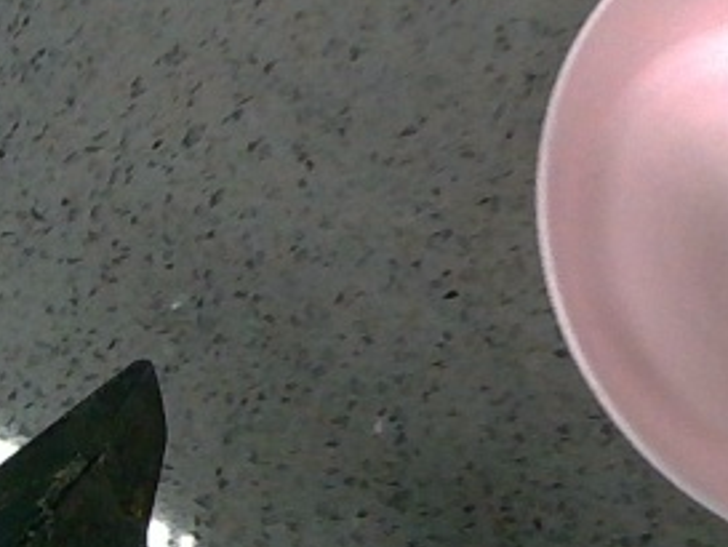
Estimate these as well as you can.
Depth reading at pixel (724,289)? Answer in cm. ~21.0 cm
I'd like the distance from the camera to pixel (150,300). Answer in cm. ~21.7 cm
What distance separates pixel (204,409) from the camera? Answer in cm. ~21.4 cm
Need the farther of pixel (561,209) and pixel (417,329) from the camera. Pixel (417,329)
